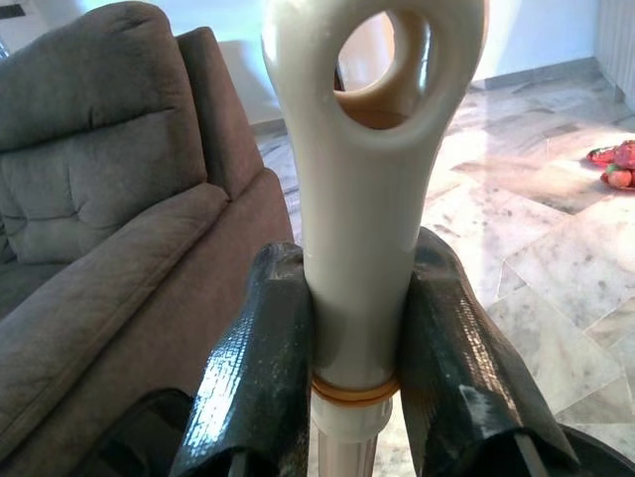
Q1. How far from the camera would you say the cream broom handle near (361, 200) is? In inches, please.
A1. 2.4 inches.

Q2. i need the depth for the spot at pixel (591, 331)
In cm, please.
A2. 93.6 centimetres.

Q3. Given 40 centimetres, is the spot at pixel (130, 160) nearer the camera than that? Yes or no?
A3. No.

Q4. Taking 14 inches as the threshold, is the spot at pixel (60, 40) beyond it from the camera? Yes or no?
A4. Yes.

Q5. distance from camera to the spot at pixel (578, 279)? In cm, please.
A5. 107.0 centimetres.

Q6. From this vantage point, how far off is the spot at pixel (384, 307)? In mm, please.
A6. 75 millimetres.

